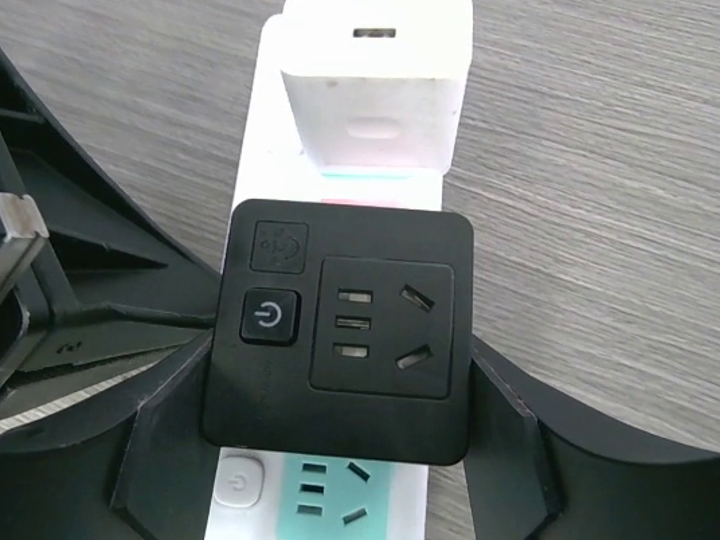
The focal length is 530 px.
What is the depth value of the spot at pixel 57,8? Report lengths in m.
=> approx. 0.271 metres
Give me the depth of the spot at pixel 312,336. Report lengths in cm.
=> approx. 11.7 centimetres
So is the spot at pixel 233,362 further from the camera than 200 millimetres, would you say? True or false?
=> false
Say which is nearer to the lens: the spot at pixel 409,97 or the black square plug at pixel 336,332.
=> the black square plug at pixel 336,332
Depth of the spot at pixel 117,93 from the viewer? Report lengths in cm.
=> approx. 25.2 centimetres
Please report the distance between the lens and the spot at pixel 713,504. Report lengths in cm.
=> approx. 4.7 centimetres
